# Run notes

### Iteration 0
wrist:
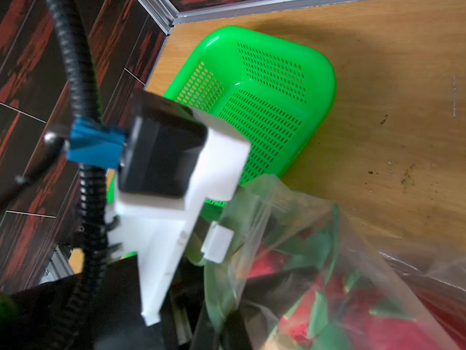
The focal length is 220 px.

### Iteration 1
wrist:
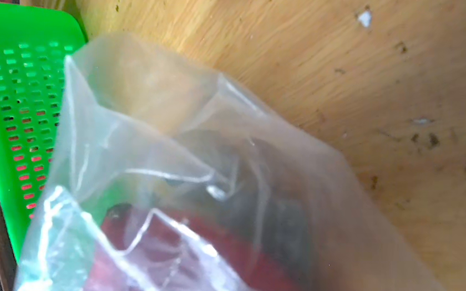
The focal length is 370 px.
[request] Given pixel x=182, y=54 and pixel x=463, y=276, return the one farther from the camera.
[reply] pixel x=182, y=54
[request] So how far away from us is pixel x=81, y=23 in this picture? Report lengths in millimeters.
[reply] 334 mm
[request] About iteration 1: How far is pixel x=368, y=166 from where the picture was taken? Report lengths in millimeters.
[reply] 115 mm
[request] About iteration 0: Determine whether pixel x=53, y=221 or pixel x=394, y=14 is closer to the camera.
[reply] pixel x=394, y=14
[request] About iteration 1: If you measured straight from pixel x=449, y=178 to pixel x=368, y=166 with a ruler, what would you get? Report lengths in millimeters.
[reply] 22 mm
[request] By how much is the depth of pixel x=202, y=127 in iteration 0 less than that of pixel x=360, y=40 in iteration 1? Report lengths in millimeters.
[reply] 31 mm
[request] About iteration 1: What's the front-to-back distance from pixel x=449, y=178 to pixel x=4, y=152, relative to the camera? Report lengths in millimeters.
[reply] 159 mm
